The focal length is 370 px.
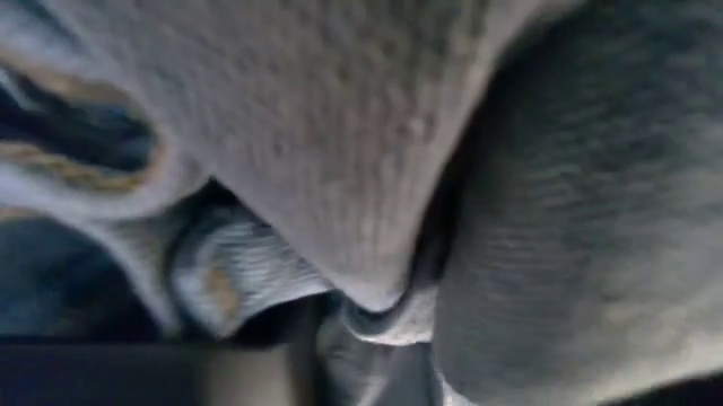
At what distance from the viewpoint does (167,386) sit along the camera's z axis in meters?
0.04

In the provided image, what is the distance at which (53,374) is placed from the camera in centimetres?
3.7

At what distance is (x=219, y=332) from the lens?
60mm

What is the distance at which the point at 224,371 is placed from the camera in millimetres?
49

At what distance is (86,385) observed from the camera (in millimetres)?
37
